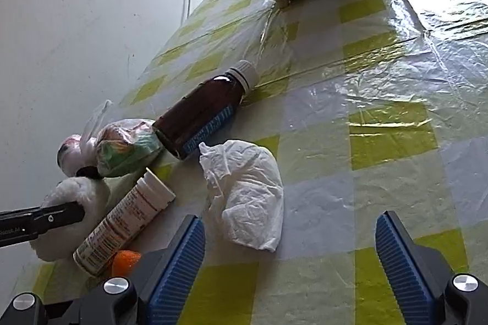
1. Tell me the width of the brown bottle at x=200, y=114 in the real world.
42 millimeters
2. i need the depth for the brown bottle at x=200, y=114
294 millimeters
